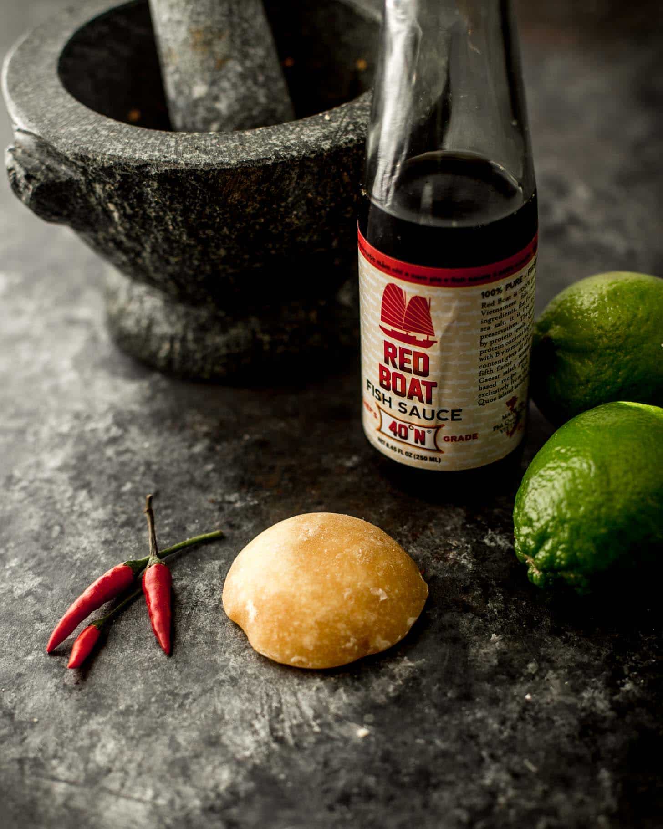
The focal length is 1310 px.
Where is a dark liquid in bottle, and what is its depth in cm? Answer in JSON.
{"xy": [453, 235], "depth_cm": 38.8}
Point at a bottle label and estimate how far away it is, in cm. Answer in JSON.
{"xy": [445, 357], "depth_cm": 40.7}
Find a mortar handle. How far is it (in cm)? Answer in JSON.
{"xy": [46, 181], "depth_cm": 43.2}
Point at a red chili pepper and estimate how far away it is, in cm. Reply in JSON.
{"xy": [157, 586], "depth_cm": 41.8}
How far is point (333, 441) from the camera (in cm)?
48.1
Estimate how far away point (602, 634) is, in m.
0.41
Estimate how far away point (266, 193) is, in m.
0.43
